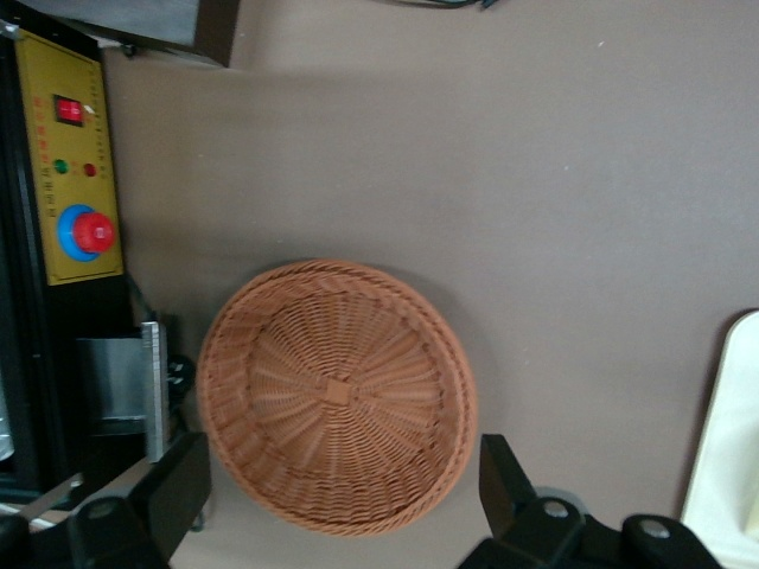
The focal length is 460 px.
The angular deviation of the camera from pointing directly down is 14 degrees.
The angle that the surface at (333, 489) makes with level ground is 45 degrees.
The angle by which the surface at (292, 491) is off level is 57 degrees.
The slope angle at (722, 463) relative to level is 1 degree.
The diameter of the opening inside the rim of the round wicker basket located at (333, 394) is 27 cm.
